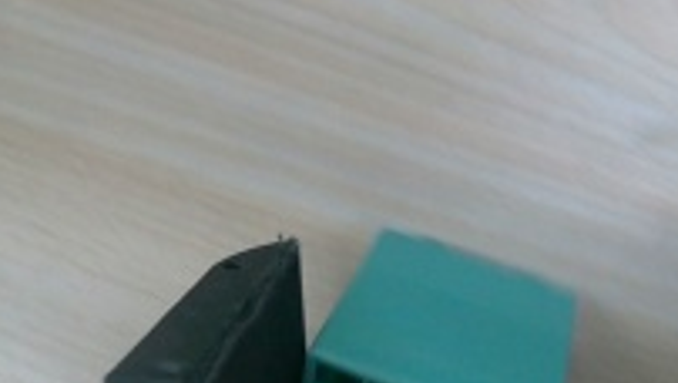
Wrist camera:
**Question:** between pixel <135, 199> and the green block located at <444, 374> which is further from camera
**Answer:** pixel <135, 199>

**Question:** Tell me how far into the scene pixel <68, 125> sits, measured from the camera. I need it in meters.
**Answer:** 0.136

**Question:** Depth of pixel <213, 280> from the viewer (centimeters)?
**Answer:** 8.5

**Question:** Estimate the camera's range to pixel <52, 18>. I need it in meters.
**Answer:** 0.142

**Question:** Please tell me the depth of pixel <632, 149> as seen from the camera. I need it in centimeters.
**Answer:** 12.3

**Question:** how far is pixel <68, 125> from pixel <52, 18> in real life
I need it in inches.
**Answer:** 0.8

